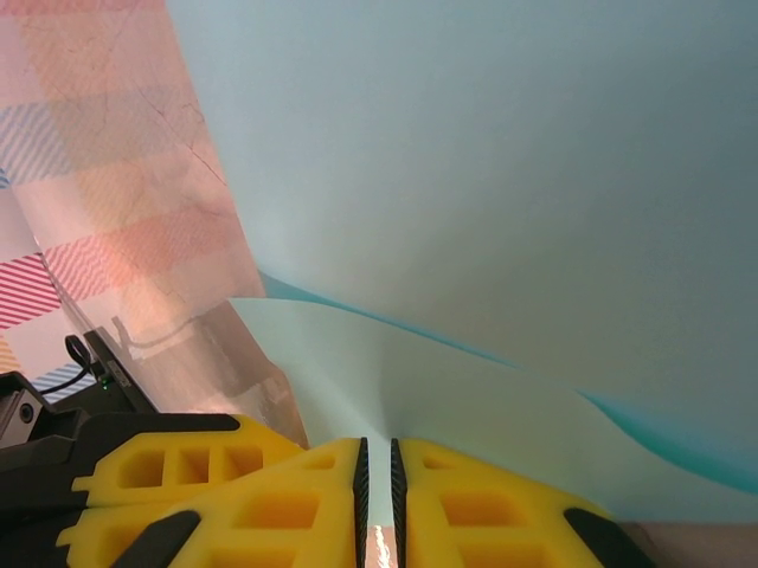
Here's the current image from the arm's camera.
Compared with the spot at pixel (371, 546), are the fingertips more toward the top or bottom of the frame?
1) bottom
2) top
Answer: 2
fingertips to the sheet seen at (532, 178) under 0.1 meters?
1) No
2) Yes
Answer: 2
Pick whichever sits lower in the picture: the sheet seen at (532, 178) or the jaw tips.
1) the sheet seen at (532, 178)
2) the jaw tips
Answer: 2
